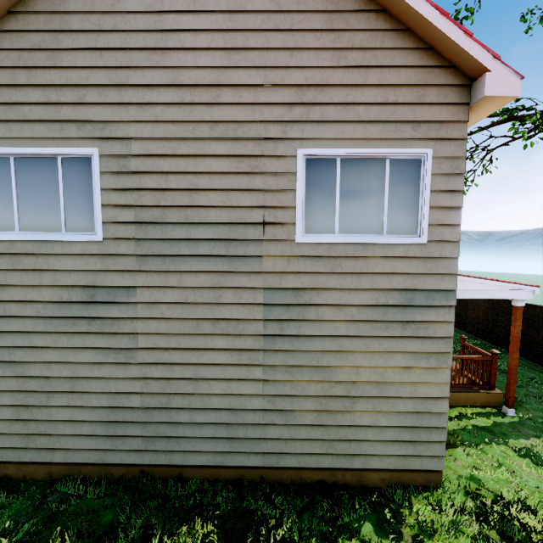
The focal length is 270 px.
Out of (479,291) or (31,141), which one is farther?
(479,291)

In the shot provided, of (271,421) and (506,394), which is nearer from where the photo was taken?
(271,421)

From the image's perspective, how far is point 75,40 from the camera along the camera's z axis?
397cm

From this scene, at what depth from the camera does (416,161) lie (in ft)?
13.5

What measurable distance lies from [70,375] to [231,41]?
18.8 feet

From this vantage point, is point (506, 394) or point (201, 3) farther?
point (506, 394)

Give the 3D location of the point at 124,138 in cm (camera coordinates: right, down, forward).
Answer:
(-222, -200, 410)

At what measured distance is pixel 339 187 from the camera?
13.6 feet

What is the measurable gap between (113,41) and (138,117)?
43.8 inches

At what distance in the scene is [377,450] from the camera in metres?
4.46

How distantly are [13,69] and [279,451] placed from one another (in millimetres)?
7181

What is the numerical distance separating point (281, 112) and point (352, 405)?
15.4ft

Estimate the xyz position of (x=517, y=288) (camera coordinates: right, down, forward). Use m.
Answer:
(5.63, 0.40, 6.21)

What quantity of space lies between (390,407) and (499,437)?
3491 millimetres

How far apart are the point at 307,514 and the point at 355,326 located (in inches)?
114

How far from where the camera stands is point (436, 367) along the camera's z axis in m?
4.34

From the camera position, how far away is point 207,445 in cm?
450

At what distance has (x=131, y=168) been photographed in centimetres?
412

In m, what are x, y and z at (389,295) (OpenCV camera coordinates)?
(1.84, 0.38, 4.24)

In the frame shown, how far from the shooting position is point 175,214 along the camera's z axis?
418cm

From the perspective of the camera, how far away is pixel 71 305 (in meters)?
4.34
